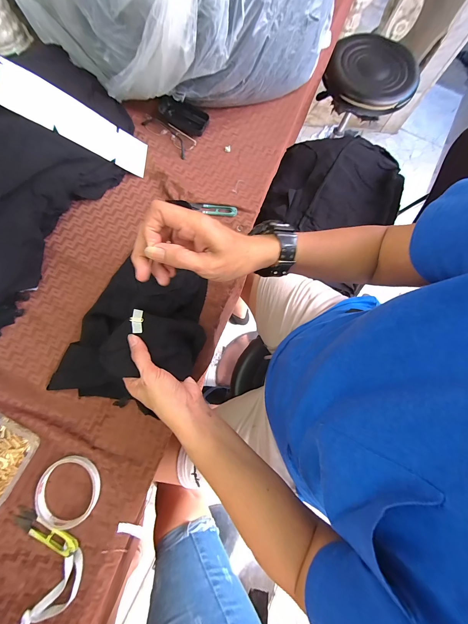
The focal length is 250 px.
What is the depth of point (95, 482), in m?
0.341
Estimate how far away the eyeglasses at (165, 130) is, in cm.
53.5
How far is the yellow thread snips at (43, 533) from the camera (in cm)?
33.8
